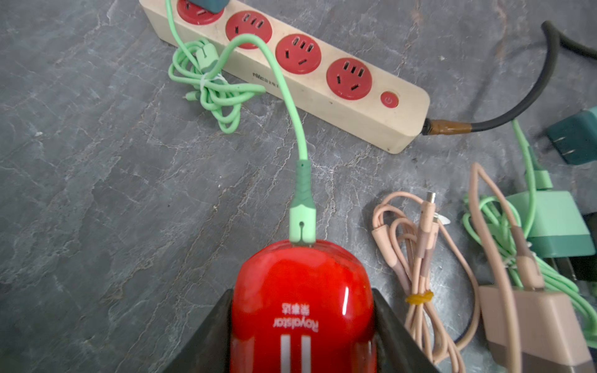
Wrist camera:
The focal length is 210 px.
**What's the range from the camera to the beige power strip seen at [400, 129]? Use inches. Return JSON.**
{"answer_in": 6.1}

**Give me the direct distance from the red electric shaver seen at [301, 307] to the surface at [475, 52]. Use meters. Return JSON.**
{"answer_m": 0.298}

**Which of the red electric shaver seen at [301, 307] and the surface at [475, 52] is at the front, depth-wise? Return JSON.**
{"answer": "red electric shaver seen at [301, 307]"}

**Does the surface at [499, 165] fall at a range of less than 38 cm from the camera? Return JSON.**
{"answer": true}

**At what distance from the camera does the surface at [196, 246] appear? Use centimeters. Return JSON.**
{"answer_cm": 14.6}

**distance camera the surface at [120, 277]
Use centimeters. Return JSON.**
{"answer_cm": 13.6}

